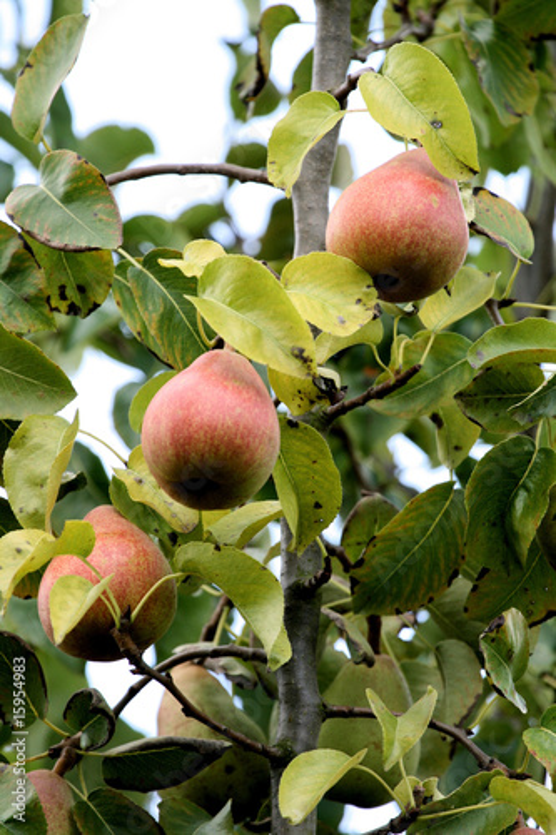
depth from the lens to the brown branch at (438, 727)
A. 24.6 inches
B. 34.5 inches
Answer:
B.
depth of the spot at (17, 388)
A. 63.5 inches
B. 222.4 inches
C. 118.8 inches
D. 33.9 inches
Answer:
D.
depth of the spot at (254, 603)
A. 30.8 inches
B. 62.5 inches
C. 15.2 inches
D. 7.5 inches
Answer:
A.
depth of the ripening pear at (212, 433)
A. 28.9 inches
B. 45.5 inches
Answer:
A.
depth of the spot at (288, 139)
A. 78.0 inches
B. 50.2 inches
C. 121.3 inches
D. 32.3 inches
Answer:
D.
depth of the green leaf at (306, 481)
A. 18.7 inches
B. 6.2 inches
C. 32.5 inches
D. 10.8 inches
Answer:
C.
